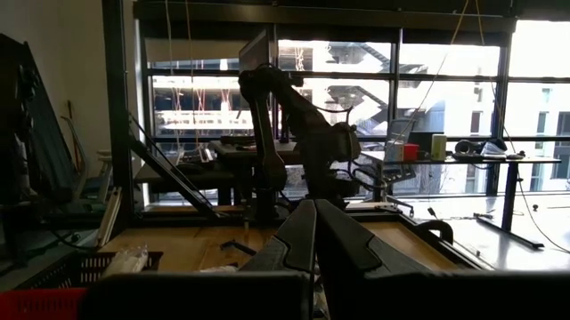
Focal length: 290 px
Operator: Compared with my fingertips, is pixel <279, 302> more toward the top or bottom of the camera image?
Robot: Pixel <279, 302> is nearer the bottom of the camera image than the fingertips.
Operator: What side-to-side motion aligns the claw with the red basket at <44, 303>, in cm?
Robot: About 31.6 cm to the left.
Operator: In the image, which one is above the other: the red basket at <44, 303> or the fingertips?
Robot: The fingertips appear above the red basket at <44, 303> in the image.
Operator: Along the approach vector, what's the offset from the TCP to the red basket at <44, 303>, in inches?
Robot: Estimated 6.8 in.
